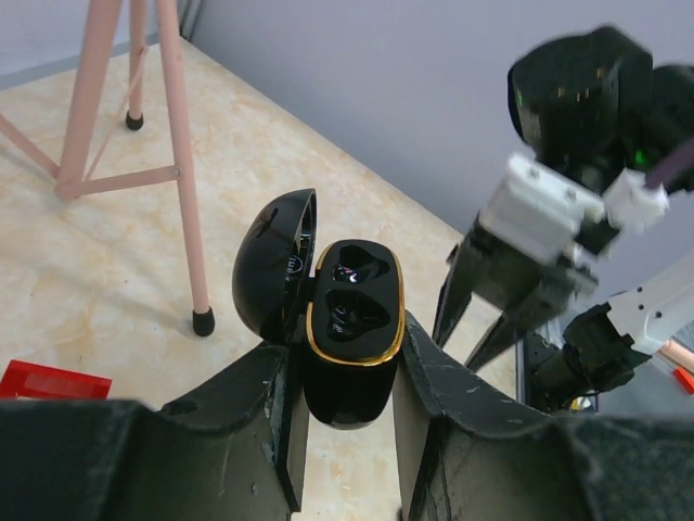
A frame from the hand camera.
- The spot at (242, 429) or the spot at (509, 305): which one is nearer the camera?
A. the spot at (509, 305) B. the spot at (242, 429)
- B
- Need depth of the spot at (531, 78) from the camera.
A. 121cm B. 28cm C. 58cm D. 13cm
- B
- How far does the spot at (20, 353) lie from the point of view of this shot?
A. 60cm B. 103cm C. 35cm
- C
